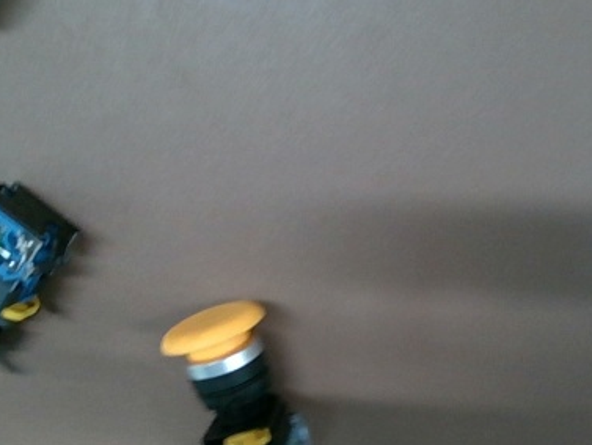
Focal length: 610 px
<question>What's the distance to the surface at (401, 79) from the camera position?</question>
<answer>21.3 centimeters</answer>
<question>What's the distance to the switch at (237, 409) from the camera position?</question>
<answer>21.4 centimeters</answer>
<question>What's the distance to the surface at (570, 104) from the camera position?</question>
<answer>20.5 centimeters</answer>
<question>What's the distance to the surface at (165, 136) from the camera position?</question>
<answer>23.1 centimeters</answer>
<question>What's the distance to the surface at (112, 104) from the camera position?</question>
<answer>23.2 centimeters</answer>
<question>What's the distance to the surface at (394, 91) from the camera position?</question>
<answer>21.4 centimeters</answer>
